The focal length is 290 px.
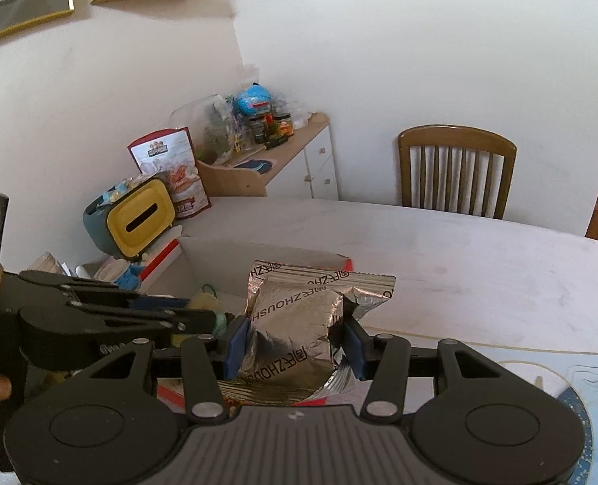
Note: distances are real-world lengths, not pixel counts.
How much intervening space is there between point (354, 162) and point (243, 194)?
658 mm

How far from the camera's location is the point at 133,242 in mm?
592

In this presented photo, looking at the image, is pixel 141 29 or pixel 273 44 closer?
pixel 141 29

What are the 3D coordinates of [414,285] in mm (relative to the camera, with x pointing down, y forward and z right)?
(64, 429, 176)

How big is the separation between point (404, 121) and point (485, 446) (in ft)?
3.990

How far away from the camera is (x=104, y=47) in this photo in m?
0.568

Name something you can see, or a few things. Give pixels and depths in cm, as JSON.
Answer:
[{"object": "silver foil packet", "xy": [298, 324], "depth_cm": 11.5}]

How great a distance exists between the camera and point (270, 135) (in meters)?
1.059

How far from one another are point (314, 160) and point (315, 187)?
101 mm

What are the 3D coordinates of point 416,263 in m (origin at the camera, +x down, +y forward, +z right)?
(0.033, 0.464, 0.194)

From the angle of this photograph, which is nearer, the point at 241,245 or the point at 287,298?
the point at 287,298

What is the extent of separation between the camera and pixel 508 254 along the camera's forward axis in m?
0.431

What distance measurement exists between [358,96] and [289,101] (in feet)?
0.922

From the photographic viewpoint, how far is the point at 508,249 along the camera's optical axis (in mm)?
441

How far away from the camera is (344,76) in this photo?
1.046 m

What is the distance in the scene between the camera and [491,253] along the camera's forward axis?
0.444 m

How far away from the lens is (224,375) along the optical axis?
0.085m
